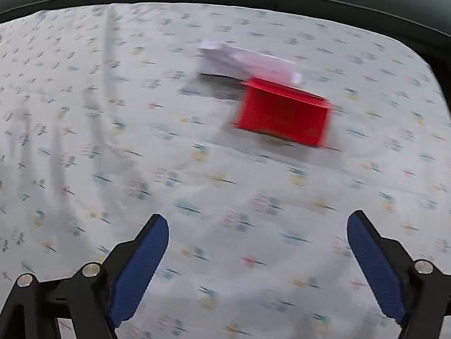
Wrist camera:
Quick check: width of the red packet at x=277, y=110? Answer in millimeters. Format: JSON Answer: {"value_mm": 52}
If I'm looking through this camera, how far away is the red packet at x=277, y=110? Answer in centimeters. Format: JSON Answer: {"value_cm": 26.8}
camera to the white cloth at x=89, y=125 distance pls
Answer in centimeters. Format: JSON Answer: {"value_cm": 25.9}
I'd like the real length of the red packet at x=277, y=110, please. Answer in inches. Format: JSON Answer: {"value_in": 3.6}
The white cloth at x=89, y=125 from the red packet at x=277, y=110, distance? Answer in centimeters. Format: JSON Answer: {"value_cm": 21.3}
